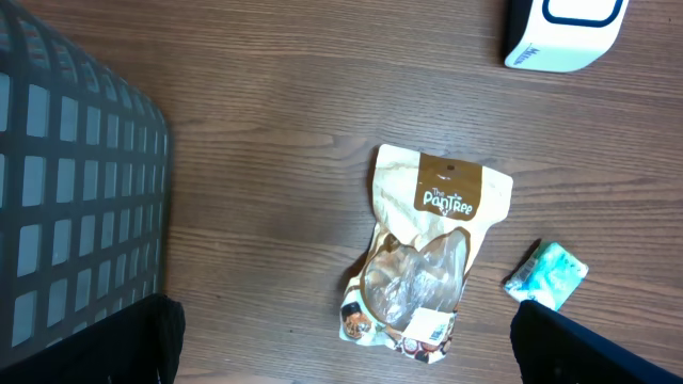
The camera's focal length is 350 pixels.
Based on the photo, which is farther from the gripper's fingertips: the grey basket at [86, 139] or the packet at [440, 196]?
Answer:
packet
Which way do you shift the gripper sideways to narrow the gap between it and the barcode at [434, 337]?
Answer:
right
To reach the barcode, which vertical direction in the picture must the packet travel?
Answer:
down
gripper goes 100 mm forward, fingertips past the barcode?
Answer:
no
